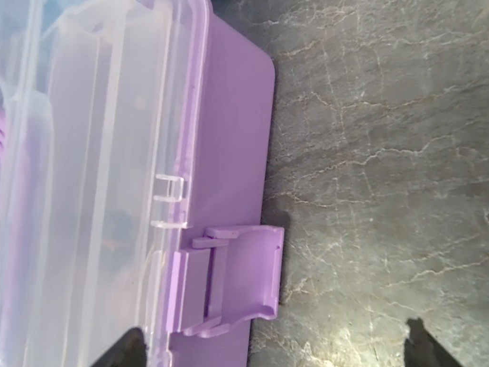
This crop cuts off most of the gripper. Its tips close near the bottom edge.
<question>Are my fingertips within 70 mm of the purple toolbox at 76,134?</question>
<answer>no</answer>
